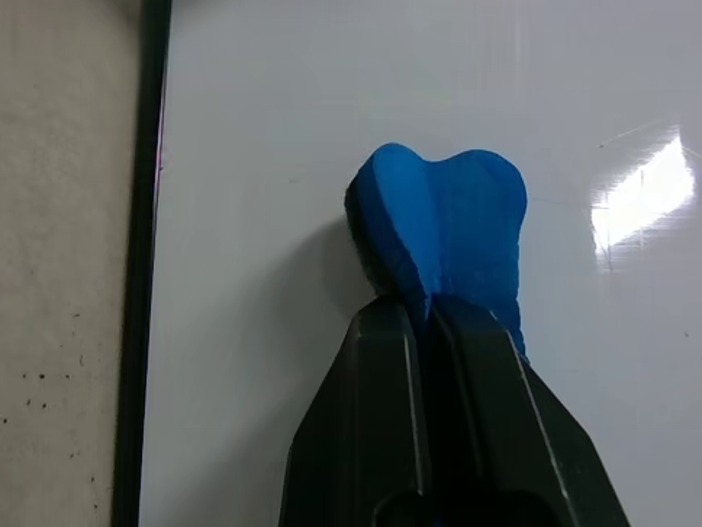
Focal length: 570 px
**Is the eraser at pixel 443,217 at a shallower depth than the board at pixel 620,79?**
Yes

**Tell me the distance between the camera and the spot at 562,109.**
Its depth is about 5.2 in.

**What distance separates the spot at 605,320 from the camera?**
I'd estimate 4.6 in.

